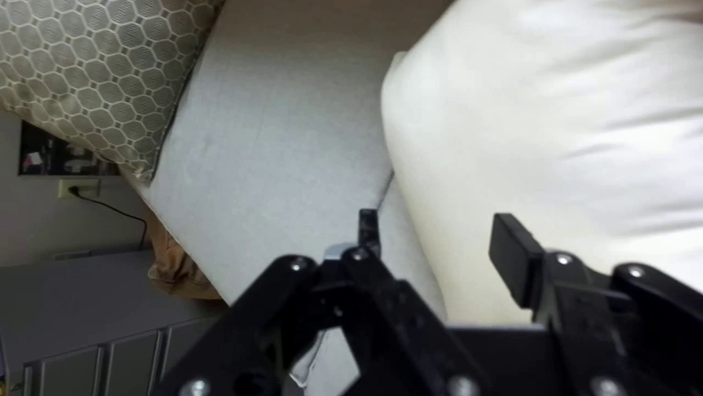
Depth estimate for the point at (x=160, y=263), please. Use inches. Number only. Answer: 42
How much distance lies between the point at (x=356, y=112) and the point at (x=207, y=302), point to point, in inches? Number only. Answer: 44
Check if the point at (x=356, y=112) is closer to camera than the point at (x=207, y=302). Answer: Yes
